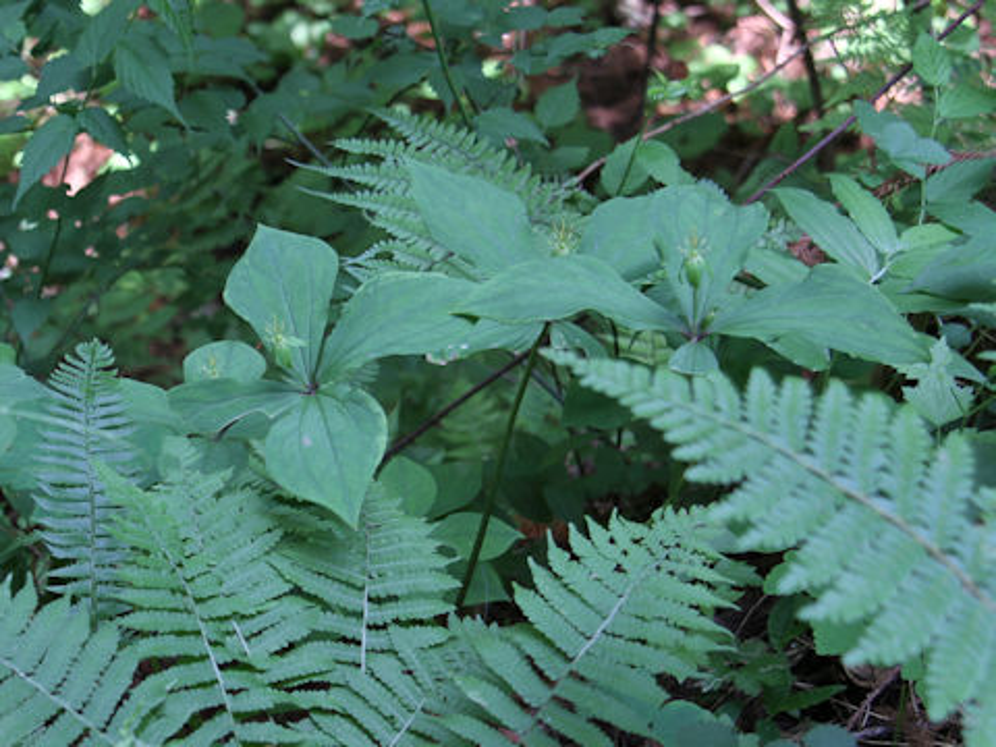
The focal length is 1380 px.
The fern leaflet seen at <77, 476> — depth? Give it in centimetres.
80.0 cm
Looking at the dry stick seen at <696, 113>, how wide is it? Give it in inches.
0.2 in
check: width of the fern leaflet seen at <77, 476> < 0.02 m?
no
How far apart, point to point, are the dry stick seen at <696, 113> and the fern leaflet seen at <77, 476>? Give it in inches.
23.4 in
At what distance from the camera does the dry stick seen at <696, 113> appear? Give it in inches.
44.8 in
